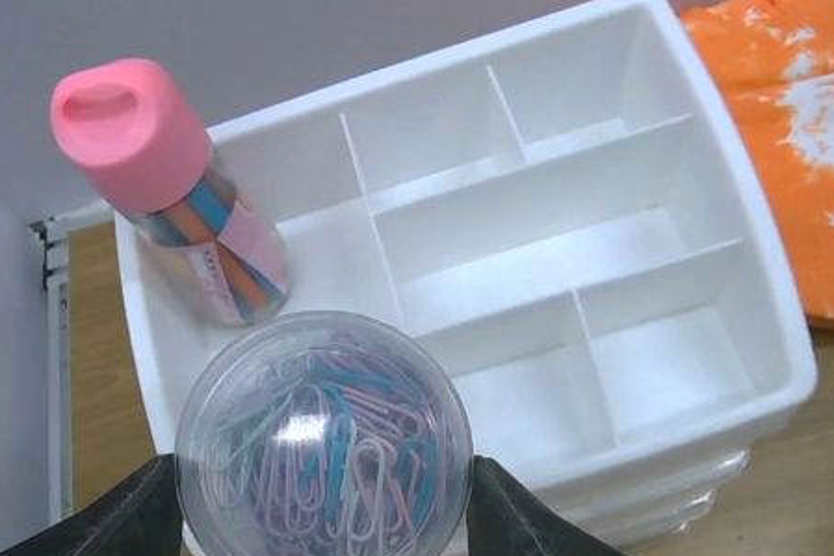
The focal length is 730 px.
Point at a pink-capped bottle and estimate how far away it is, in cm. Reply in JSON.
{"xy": [127, 129], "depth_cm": 22.2}
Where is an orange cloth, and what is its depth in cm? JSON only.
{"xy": [825, 60], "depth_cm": 50.1}
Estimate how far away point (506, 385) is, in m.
0.296
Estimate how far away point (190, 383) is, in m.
0.297
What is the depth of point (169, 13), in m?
0.517
